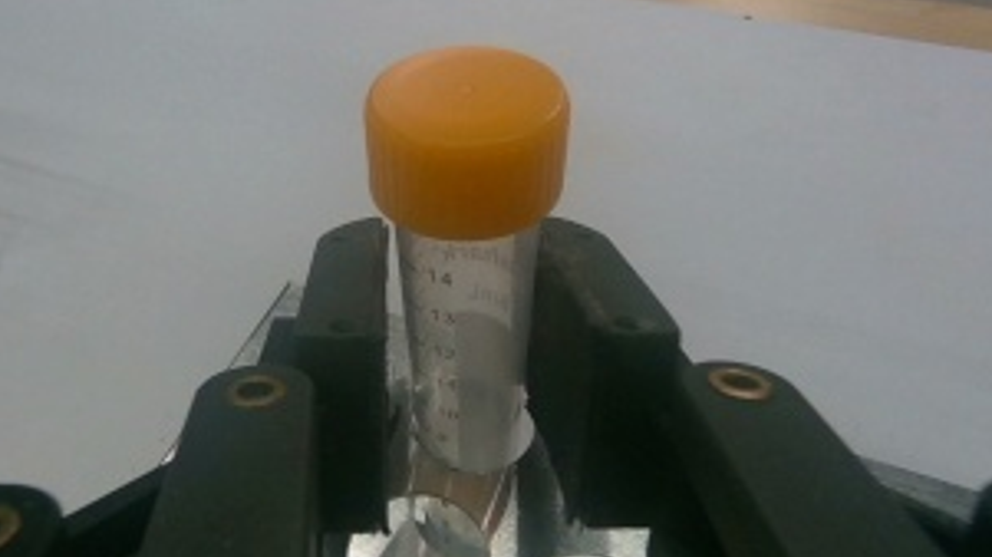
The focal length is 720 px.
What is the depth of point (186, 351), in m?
0.212
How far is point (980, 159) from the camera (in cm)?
27.6
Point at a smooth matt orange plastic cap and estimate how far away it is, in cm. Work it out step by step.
Pixel: (466, 103)
Edges: (467, 47), (467, 238)
Apparent size = 238 - 47 = 191 px
Actual size ≈ 1.8 cm
Distance from the camera = focal length * actual size / apparent size = 720 * 1.8 / 191 = 6.8 cm
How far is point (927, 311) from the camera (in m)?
0.222
